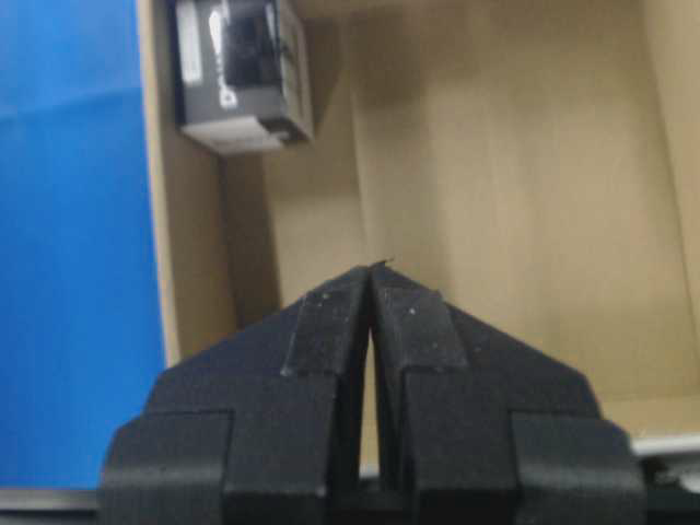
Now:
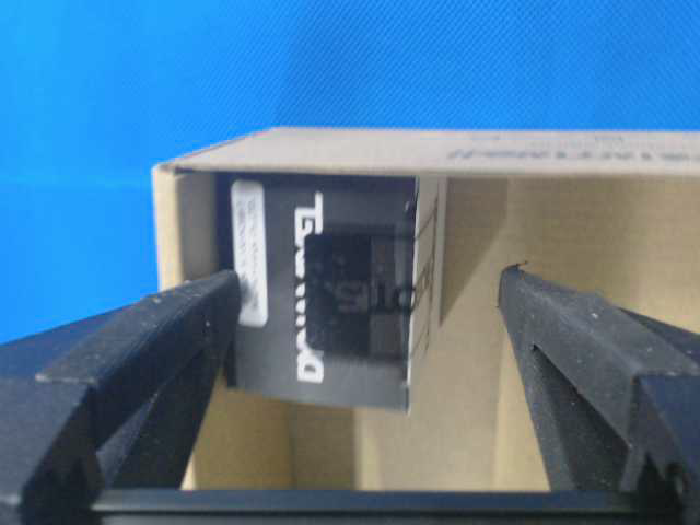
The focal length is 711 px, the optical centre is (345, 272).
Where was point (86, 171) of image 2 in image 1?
[80, 81]
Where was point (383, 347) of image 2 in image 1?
[267, 76]
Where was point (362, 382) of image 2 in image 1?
[258, 99]
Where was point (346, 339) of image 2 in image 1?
[246, 75]
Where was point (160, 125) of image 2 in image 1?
[128, 44]
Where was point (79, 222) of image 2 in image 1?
[75, 115]
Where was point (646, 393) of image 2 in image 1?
on the gripper
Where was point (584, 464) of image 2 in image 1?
on the gripper
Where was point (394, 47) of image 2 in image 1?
out of view
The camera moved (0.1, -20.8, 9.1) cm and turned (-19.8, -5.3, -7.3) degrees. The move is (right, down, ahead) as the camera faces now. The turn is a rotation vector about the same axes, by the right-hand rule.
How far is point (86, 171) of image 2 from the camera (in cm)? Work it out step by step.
Match in image 1: (80, 81)
Lens distortion: small
Without the rotation = (80, 81) rotated by (19.8, 5.3, 7.3) degrees = (160, -246)
Parallax in y = -246 - 171 = -417 px
Pixels from centre = -246 - 272 = -518 px
Depth = (focal length · move down - pixels from centre · move ahead) / parallax = (711 · (-20.8) - (-518) · 9.1) / (-417) = (-14788.8 - (-4713.8)) / (-417) = -10075 / (-417) = 24.2 cm
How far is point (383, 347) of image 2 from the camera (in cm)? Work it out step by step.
Match in image 1: (267, 76)
Lens distortion: small
Without the rotation = (267, 76) rotated by (19.8, 5.3, 7.3) degrees = (373, -233)
Parallax in y = -233 - 347 = -580 px
Pixels from centre = -233 - 272 = -505 px
Depth = (focal length · move down - pixels from centre · move ahead) / parallax = (711 · (-20.8) - (-505) · 9.1) / (-580) = (-14788.8 - (-4595.5)) / (-580) = -10193.3 / (-580) = 17.6 cm
